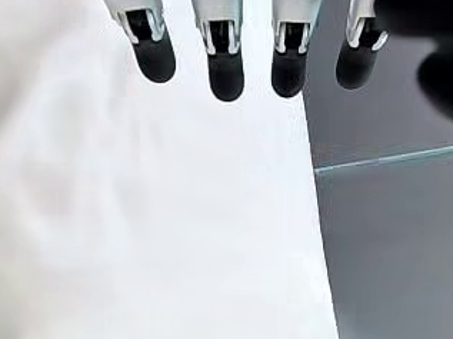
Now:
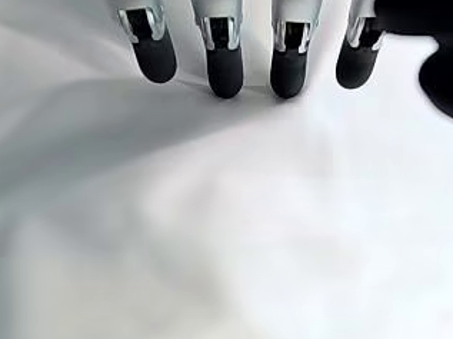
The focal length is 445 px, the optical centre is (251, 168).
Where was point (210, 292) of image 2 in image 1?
out of view
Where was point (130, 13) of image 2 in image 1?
on the gripper
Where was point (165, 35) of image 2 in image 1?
on the gripper
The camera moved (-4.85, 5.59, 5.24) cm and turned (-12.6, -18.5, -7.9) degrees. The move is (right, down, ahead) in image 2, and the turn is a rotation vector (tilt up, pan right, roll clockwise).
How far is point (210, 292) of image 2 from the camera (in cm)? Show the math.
In image 1: out of view, so can't triangulate
Depth by eye: about 15.2 cm
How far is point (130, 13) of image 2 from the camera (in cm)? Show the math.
In image 1: it moves with the camera, so can't triangulate
Depth by eye: about 12.3 cm
